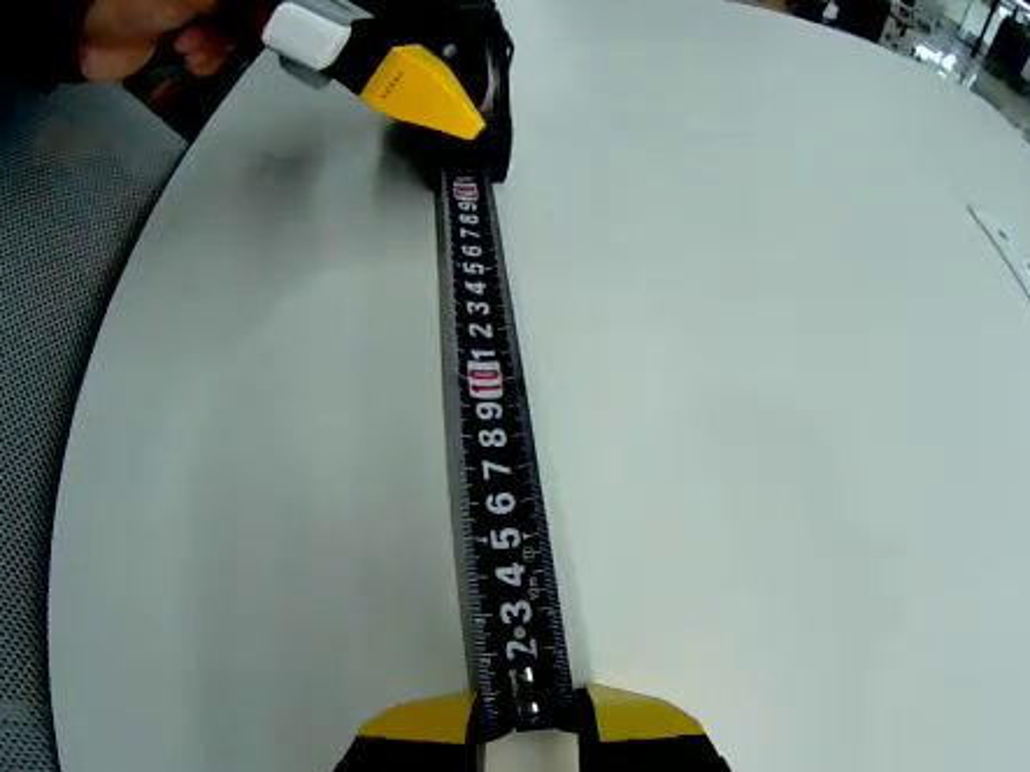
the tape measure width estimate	22 mm
